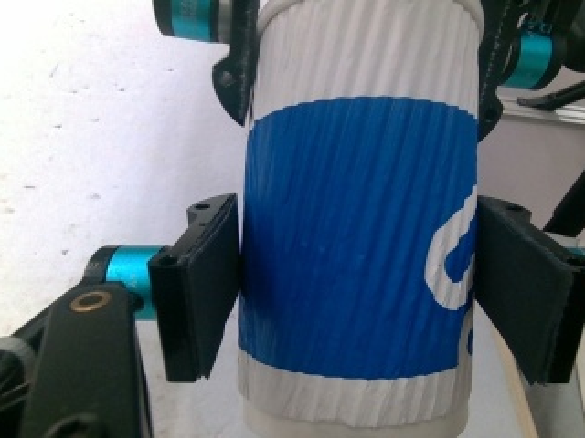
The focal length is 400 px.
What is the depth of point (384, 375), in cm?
7.0
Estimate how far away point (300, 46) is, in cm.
7.1
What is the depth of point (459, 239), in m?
0.074
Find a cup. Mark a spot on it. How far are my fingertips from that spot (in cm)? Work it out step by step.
Where the fingertips would meet: pixel (352, 244), depth ~ 11.4 cm
Cup: pixel (361, 239), depth ~ 6.9 cm
Forward = object depth - fingertip depth = 6.9 - 11.4 = -4.5 cm
Right of the fingertips ~ -0.2 cm
Down from the fingertips ~ -0.4 cm
Total distance = sqrt(forward**2 + right**2 + down**2) = sqrt((-4.5)**2 + (-0.2)**2 + (-0.4)**2) = 4.5 cm
